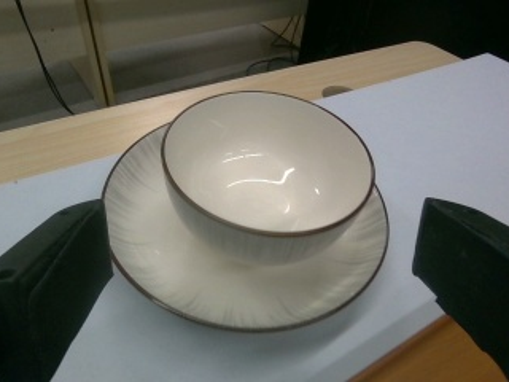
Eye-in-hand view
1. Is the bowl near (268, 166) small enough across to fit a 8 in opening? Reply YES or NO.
YES.
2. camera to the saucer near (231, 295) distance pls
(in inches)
Somewhere near 8.1 in.
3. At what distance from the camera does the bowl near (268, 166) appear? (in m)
Its depth is about 0.239 m.
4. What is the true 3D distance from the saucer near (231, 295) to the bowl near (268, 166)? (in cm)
The distance is about 8.9 cm.
